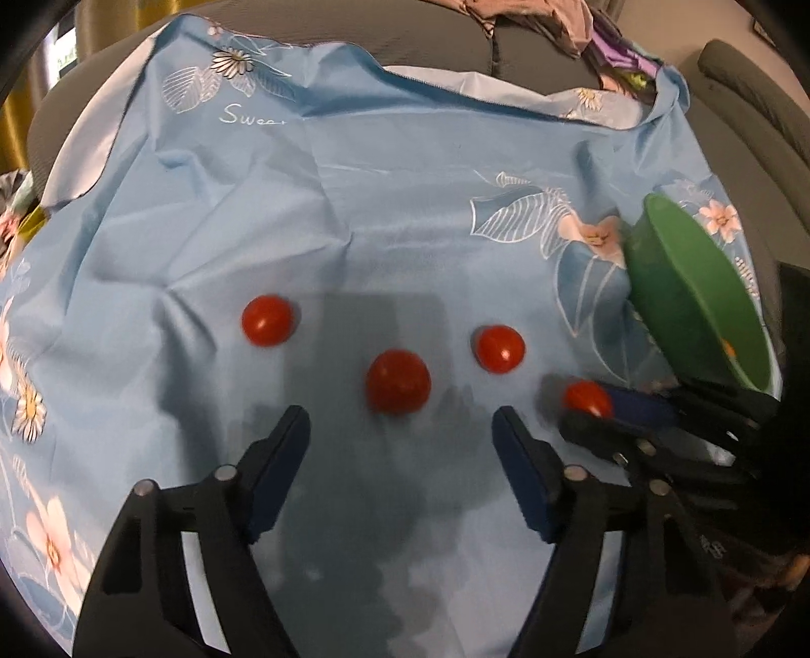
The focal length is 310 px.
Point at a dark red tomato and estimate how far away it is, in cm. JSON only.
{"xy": [398, 380], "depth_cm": 13.5}
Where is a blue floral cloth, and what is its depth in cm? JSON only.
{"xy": [411, 213], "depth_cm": 18.2}
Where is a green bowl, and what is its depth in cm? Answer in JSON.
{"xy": [671, 293], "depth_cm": 14.4}
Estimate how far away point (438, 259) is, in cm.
19.0
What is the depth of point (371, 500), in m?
0.13
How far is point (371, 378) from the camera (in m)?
0.14
